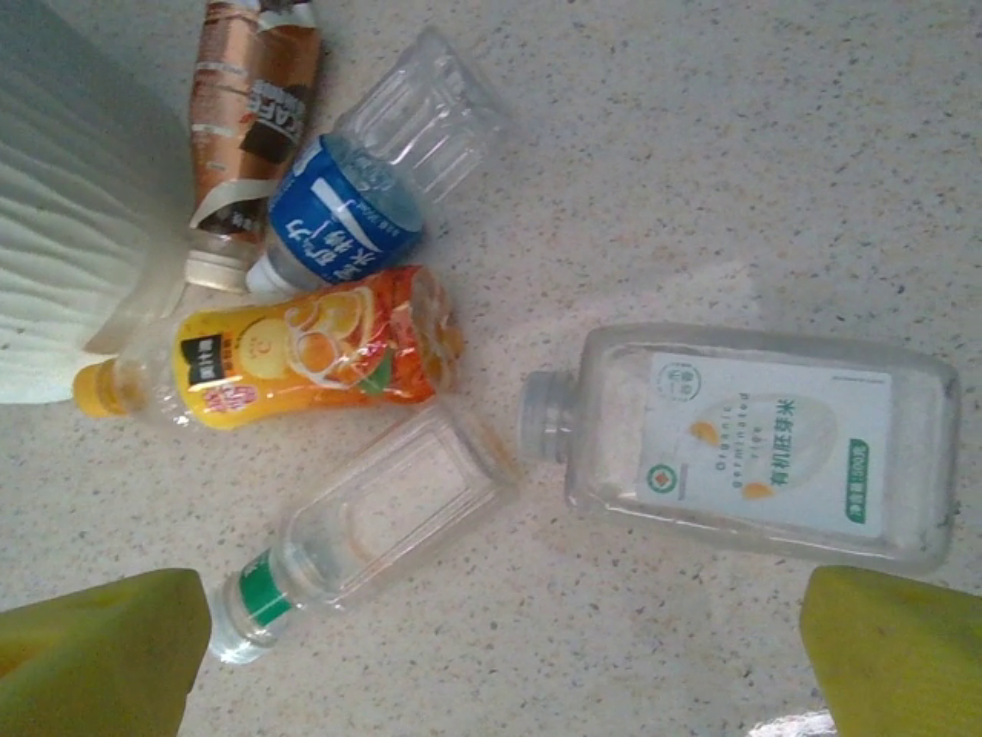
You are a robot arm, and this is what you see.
Suppose the flat bottle at 754,446 is centered in the frame; which way should the camera turn to center the brown bottle at 253,92 instead, right or left?
left
If the robot grabbed at the view's centre and missed the plastic bottles at 299,355, on which side of the plastic bottles at 299,355 did that attempt land, left or right?
right
If the plastic bottles at 299,355 started tipping sideways toward the flat bottle at 754,446, which side of the plastic bottles at 299,355, right or left as the camera sees it, would need a brace?
right
